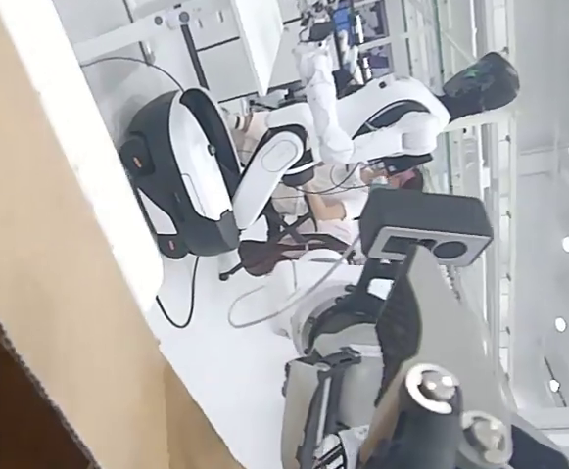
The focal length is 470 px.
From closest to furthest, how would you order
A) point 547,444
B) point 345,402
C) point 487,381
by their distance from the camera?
point 487,381
point 547,444
point 345,402

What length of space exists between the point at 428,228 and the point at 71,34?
1813 millimetres

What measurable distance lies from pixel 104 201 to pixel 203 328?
2031 mm

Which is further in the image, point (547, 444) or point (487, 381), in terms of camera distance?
point (547, 444)

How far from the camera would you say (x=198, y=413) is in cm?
28.6

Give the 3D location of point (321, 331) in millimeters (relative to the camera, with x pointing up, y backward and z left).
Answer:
(-69, -348, -25)

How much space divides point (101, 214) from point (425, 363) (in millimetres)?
472

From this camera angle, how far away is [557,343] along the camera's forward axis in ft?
24.737

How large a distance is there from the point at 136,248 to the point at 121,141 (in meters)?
1.410

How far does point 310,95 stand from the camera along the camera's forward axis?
1.733m

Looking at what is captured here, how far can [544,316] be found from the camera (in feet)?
24.755

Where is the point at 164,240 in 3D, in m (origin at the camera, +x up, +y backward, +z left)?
(-0.027, -2.012, 0.517)

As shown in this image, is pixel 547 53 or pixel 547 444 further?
pixel 547 53

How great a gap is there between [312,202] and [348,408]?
2269mm

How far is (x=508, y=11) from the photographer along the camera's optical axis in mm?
6219

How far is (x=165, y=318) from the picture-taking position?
6.737 ft

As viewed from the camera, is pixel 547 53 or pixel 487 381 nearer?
pixel 487 381

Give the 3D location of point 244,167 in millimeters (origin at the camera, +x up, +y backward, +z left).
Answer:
(308, -2189, 181)

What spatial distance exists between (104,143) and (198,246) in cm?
147.7

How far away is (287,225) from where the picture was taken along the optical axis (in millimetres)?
2724

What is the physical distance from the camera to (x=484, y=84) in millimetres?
1803

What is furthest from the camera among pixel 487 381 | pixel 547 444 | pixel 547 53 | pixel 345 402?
pixel 547 53

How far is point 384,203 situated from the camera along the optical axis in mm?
292
